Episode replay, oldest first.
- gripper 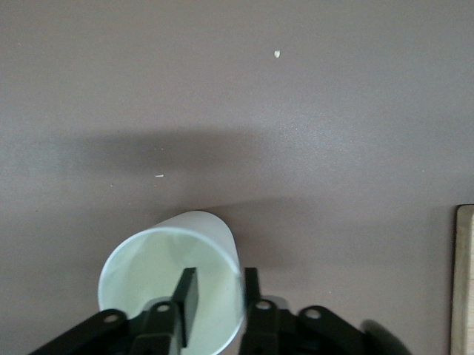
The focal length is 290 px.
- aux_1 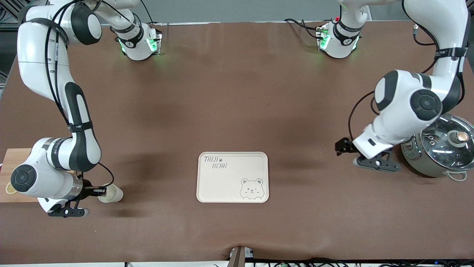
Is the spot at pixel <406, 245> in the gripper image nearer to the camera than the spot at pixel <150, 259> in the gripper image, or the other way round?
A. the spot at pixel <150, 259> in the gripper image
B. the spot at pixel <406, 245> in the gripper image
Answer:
A. the spot at pixel <150, 259> in the gripper image
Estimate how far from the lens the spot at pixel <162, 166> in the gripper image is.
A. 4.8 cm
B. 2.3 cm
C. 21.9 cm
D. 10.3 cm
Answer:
C. 21.9 cm
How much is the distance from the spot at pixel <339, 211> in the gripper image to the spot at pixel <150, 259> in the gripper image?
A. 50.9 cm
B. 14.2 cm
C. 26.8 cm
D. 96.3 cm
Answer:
B. 14.2 cm
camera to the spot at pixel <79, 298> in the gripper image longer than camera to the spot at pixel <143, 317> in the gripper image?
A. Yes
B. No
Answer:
A. Yes
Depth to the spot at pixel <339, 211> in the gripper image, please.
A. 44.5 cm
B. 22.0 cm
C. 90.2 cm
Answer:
B. 22.0 cm
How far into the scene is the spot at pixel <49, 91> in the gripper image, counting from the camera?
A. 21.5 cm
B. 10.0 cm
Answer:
A. 21.5 cm
